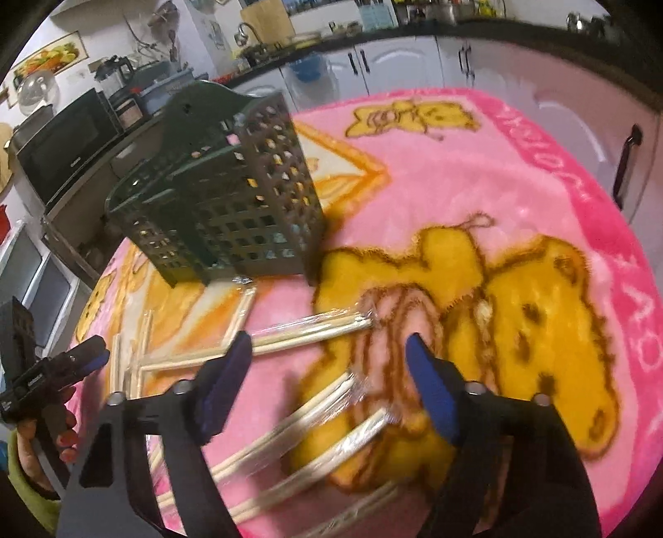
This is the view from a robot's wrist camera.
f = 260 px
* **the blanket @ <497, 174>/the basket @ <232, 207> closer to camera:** the basket
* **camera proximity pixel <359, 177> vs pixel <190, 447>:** pixel <190, 447>
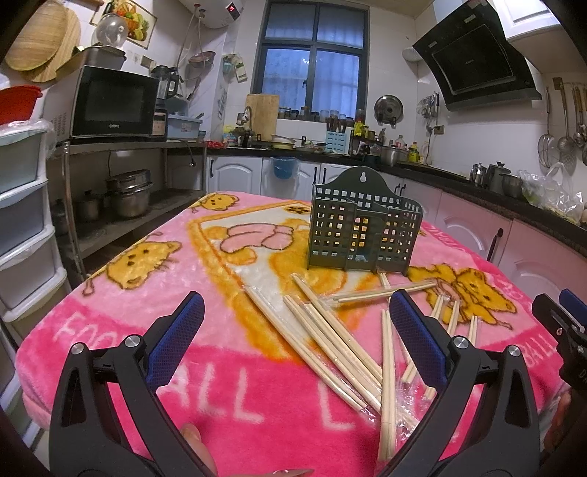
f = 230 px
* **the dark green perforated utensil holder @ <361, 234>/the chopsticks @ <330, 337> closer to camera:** the chopsticks
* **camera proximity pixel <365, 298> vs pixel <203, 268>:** pixel <365, 298>
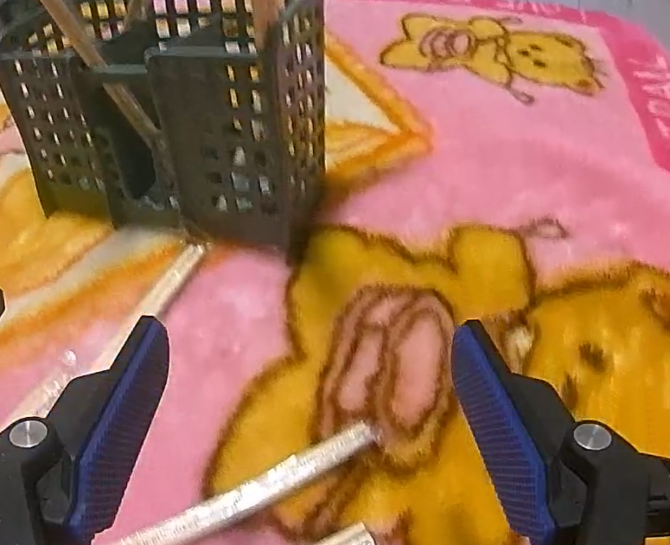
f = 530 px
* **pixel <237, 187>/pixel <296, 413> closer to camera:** pixel <296, 413>
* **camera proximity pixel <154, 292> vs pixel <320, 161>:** pixel <154, 292>
